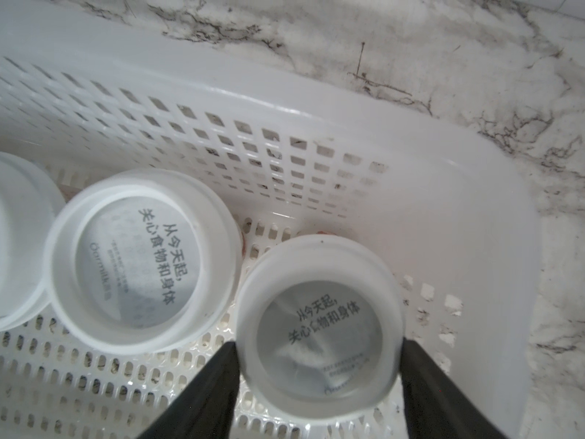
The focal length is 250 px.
the yogurt jar at column 142, row 255 relative offset (hand frame) = Left 0.069 meters; up 0.032 meters; forward 0.018 meters.
end-effector offset to the white perforated basket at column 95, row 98 = Left 0.089 meters; up 0.084 meters; forward 0.046 meters.
